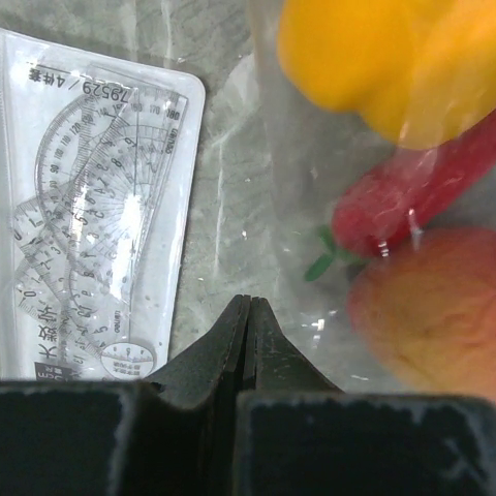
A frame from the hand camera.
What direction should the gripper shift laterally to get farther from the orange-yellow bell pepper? left
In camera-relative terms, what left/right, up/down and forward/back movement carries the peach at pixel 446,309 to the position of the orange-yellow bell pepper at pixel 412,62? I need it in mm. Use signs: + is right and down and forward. (-26, -67, -44)
